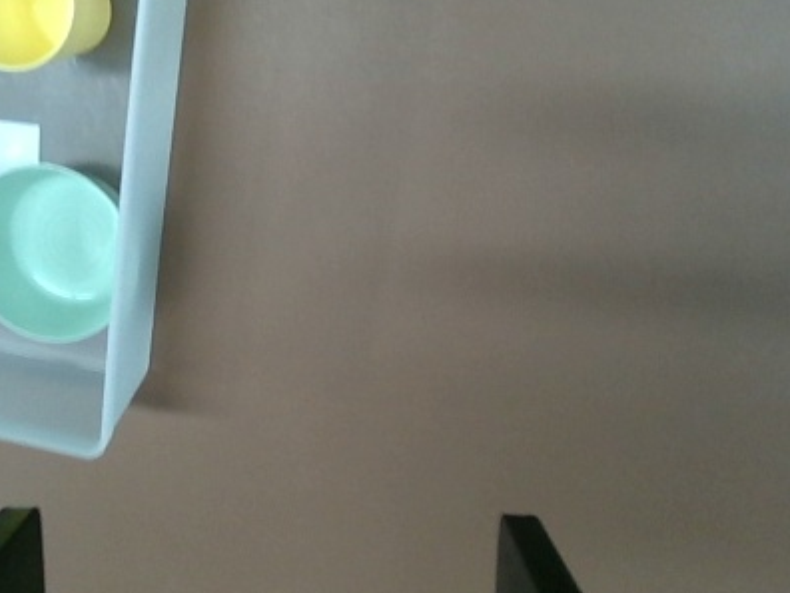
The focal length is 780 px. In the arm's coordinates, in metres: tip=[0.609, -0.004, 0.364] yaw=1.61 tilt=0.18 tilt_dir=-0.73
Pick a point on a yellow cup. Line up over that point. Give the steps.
Yellow cup: pixel (24, 4)
Going straight down, the gripper lands at: (373, 239)
Error right in the image ≈ -0.219 m
Error up in the image ≈ 0.157 m
Image right, in the arm's axes = (cos(yaw), sin(yaw)) = (cos(1.61), sin(1.61)) = (-0.039, 0.999)
Image up, in the arm's axes = (-sin(yaw), cos(yaw)) = (-0.999, -0.039)
Move = error right · image right + error up · image up = -0.219 · (-0.039, 0.999) + 0.157 · (-0.999, -0.039) = (-0.148, -0.225) m
New position = tip + move = (0.609, -0.004) + (-0.148, -0.225) = (0.461, -0.229) m
Distance to move = √((-0.148)² + (-0.225)²) = 0.269 m
Lined up before the move (within 0.02 m)? 0.269 ≥ 0.02, so no
